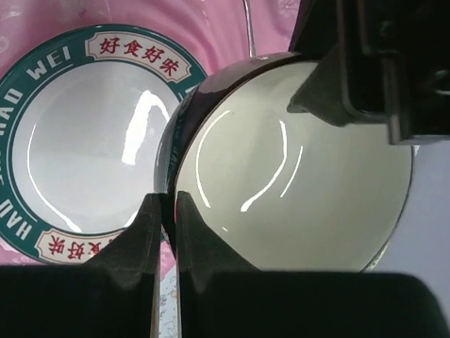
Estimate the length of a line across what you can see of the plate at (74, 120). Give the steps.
Actual size ~ 18.2 cm
Opposite edges: (20, 250), (125, 25)
Apparent size = sqrt((125 - 20)**2 + (250 - 25)**2) = 248 px
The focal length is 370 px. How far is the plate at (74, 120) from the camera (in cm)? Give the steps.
Distance = focal length * actual size / apparent size = 370 * 18.2 / 248 = 27.2 cm
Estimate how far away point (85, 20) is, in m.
0.26
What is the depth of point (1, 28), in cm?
23.1
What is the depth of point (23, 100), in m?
0.25
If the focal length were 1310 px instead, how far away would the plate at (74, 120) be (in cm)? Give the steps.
Distance = focal length * actual size / apparent size = 1310 * 18.2 / 248 = 96.1 cm
